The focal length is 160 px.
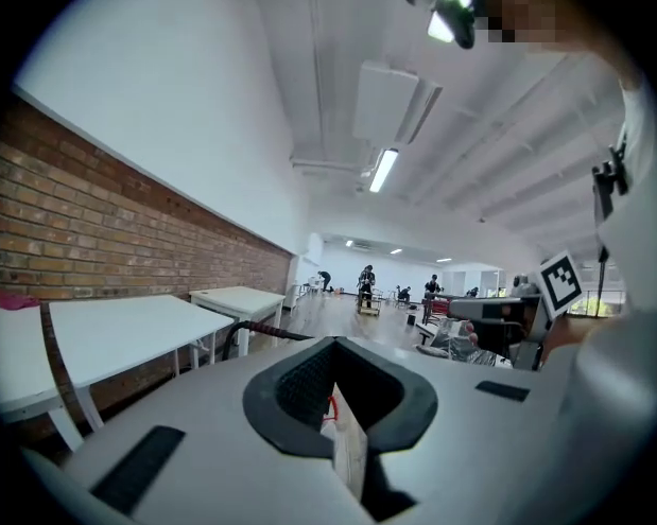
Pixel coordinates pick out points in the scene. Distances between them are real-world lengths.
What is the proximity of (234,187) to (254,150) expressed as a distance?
479mm

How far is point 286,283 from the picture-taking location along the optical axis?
12.529 feet

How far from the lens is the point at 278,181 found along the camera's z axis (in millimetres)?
2051

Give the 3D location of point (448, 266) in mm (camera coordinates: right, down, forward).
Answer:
(4151, 154, 4767)

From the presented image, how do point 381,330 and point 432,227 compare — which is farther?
point 432,227

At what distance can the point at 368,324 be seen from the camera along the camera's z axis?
3.775m

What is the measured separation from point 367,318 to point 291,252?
2781mm

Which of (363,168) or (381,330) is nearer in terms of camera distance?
(363,168)

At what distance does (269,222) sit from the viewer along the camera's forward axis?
204.5 centimetres

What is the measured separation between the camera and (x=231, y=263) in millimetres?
1595

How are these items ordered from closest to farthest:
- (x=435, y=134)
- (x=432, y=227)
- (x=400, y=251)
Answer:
1. (x=435, y=134)
2. (x=432, y=227)
3. (x=400, y=251)

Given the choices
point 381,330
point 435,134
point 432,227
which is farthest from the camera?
point 432,227

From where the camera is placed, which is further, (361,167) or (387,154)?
(361,167)

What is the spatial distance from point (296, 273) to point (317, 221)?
4.673 feet

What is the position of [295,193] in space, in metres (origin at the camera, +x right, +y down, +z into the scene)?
(-0.625, -1.308, 2.853)

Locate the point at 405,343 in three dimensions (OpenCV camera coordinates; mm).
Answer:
(1481, 1556, 2701)

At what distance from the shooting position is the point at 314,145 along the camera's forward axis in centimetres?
231.1

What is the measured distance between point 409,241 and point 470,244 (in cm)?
202.4

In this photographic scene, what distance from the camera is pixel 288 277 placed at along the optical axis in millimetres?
3887

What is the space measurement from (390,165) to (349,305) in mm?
4474

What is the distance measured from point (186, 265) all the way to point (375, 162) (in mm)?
2530

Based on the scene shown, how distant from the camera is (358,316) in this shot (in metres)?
4.331

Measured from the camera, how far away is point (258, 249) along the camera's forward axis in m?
2.161
